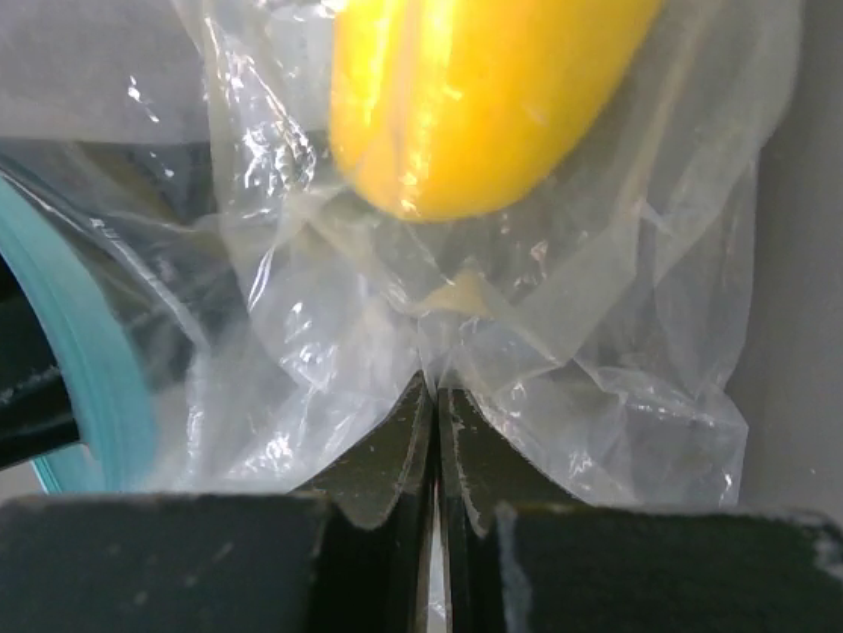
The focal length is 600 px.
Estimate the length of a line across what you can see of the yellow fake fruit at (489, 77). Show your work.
Real size ~ 6.0 cm
Edges: (333, 77), (622, 77)
Size in the image = 622 - 333 = 289 px
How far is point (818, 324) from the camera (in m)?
0.128
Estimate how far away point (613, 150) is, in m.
0.140
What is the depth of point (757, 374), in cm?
13.6
